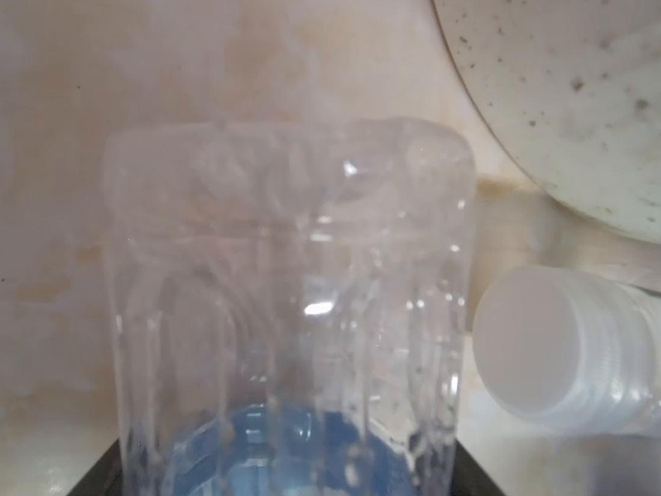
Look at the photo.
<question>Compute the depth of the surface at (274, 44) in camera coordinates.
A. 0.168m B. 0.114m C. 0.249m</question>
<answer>B.</answer>
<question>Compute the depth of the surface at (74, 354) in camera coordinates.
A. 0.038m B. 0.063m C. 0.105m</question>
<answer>C.</answer>
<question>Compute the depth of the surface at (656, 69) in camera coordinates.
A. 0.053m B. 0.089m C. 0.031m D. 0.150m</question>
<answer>B.</answer>
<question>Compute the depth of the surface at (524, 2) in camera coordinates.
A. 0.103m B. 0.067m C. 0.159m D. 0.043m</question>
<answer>A.</answer>
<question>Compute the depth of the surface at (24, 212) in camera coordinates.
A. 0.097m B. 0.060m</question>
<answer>A.</answer>
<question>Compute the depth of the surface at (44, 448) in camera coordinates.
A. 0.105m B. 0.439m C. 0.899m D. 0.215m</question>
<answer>A.</answer>
